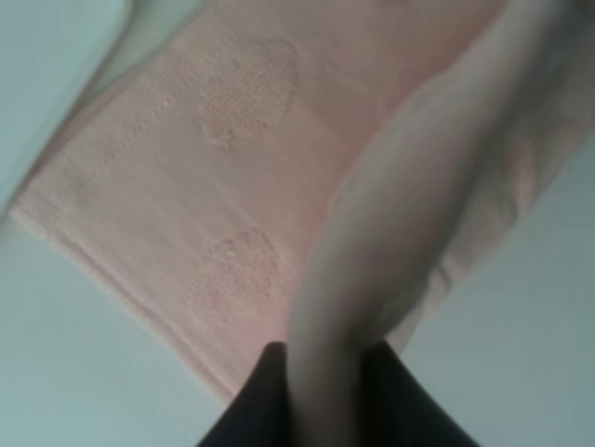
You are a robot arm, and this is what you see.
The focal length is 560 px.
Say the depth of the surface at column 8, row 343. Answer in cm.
~17.0 centimeters.
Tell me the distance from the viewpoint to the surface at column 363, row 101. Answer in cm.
~18.0 centimeters.
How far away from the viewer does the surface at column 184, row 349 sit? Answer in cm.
~17.7 centimeters.
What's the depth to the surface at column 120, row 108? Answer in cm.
~17.7 centimeters.
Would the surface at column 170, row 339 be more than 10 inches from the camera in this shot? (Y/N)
N.
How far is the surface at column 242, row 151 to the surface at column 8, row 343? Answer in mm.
~91 millimeters.
